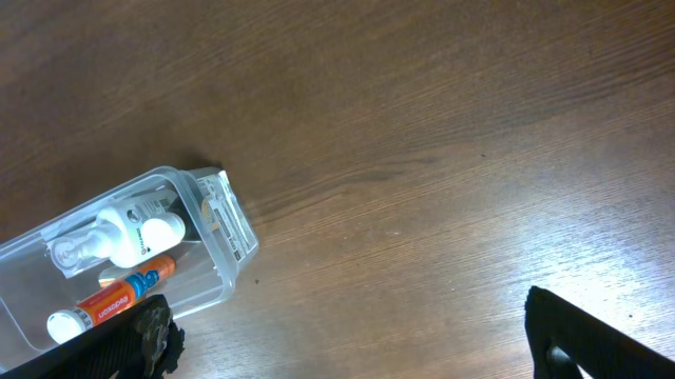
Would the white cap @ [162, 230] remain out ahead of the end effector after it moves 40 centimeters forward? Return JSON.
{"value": false}
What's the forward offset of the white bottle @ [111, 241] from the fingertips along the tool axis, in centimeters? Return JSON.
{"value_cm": 18.0}
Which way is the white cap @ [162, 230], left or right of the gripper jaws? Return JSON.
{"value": "left"}
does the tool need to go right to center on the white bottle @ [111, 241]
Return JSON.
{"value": false}
